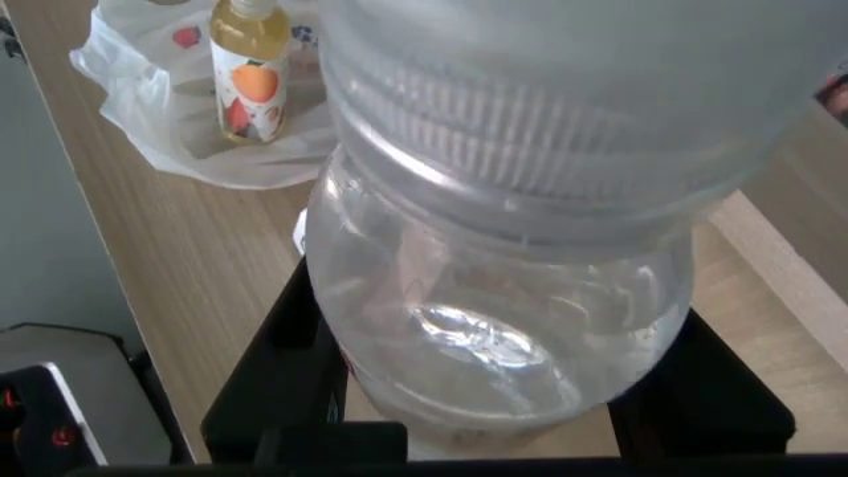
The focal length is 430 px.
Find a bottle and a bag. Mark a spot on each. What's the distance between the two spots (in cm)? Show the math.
Bottle: at (248, 27), depth ~ 35.4 cm
Bag: at (146, 53), depth ~ 36.4 cm
Gap in the image plane ~ 9.3 cm
Depth gap = 36.4 - 35.4 = 1.0 cm
Straight-line distance = sqrt(gap in the image plane**2 + depth gap**2) = sqrt(9.3**2 + 1.0**2) = 9.4 cm
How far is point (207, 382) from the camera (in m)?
0.354
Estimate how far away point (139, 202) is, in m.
0.406
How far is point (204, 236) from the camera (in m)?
0.411
